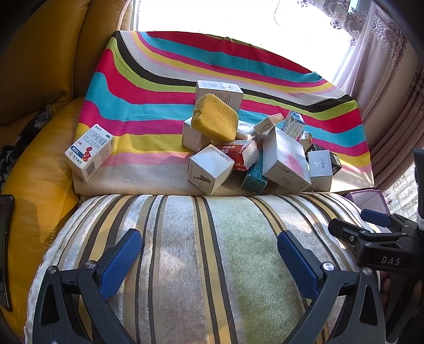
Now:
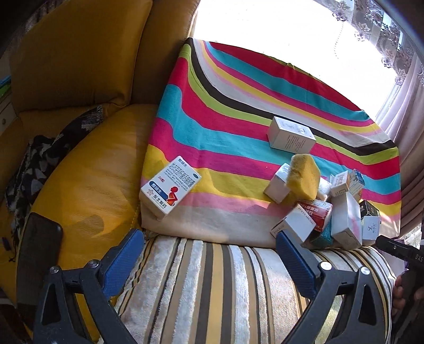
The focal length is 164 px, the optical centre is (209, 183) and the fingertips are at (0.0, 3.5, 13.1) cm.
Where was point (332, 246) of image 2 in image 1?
[273, 191]
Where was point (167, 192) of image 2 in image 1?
[83, 152]
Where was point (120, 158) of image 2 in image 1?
[59, 140]
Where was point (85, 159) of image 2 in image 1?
[34, 146]
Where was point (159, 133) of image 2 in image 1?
[85, 112]
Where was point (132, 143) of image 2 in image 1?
[69, 127]
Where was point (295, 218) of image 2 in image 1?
[205, 156]
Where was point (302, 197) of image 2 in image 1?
[216, 138]
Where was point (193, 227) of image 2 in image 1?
[111, 182]
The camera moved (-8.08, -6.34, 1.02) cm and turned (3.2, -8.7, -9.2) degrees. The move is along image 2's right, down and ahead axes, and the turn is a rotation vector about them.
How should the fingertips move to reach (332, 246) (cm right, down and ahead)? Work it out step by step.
Match in image 1: (273, 191)
Lens distortion: too large to triangulate
Estimated depth ≈ 19.8 cm
Right of the camera ≈ 20.2 cm
Down from the camera ≈ 10.4 cm
From the fingertips = (right, down, depth) - fingertips = (20.2, 10.4, 19.8) - (0.0, 3.5, 13.1) = (20.2, 6.9, 6.7) cm
Would the fingertips close on that exact spot? no
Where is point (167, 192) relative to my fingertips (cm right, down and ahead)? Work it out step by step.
Match in image 1: (83, 152)
Lens distortion: too large to triangulate
Estimated depth ≈ 17.5 cm
Right of the camera = (x - centre x) × depth / focal length = (167 - 209) × 17.5 / 164 = -4.5 cm
Down from the camera = (y - centre y) × depth / focal length = (192 - 183) × 17.5 / 164 = 1.0 cm
From the fingertips = (right, down, depth) - fingertips = (-4.5, 1.0, 17.5) - (0.0, 3.5, 13.1) = (-4.5, -2.5, 4.4) cm
Would the fingertips close on that exact spot? no
